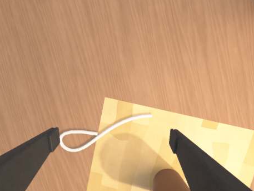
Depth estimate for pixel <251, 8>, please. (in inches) 11.5 in
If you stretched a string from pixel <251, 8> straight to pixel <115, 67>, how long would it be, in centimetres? 26.8 cm
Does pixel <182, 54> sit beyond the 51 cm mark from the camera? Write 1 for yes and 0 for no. 0
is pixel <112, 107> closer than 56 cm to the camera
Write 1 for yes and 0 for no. 1
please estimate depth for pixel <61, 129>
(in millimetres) 334 mm
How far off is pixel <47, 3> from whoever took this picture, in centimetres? 31.9 cm
